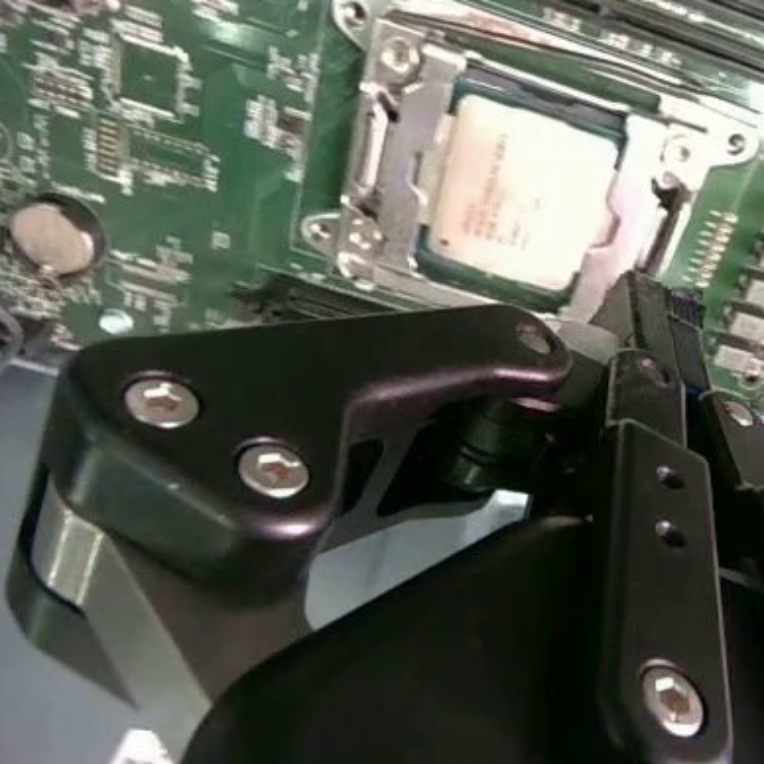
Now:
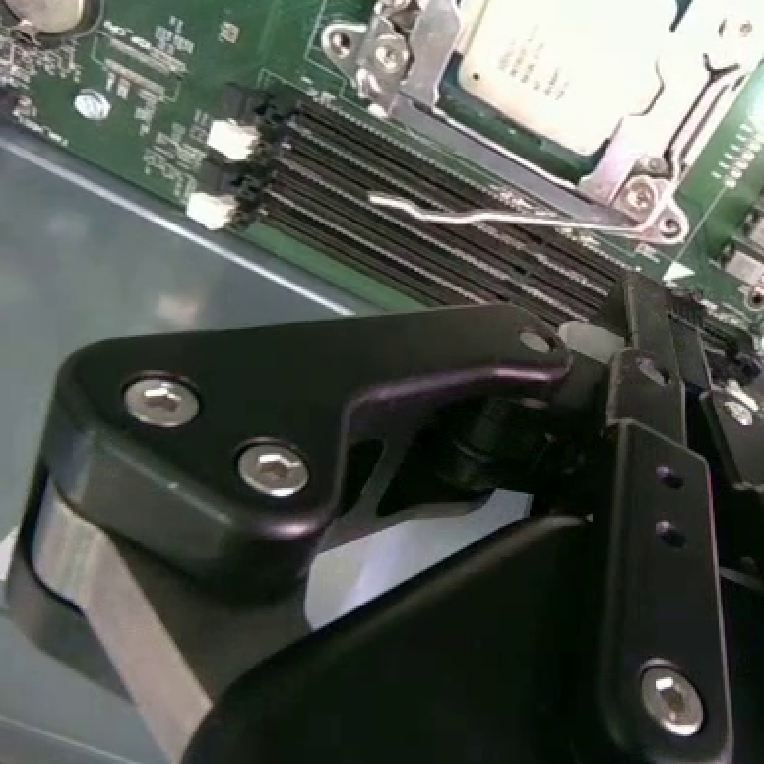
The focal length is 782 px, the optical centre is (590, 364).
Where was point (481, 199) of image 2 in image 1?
hidden
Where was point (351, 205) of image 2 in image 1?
hidden
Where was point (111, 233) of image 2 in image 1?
hidden
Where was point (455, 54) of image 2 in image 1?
[422, 226]
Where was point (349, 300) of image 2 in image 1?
hidden
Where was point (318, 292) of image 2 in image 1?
hidden
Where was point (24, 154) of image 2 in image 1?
hidden
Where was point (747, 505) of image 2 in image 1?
on the gripper
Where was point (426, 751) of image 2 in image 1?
on the gripper
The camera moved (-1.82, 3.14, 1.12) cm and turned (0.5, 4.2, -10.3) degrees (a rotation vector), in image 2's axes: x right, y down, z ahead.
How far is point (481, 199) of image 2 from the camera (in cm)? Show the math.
In image 1: hidden, so can't triangulate
Depth by eye ≈ 20.6 cm
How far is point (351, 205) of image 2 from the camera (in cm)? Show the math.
In image 1: hidden, so can't triangulate
Depth by eye ≈ 20.8 cm
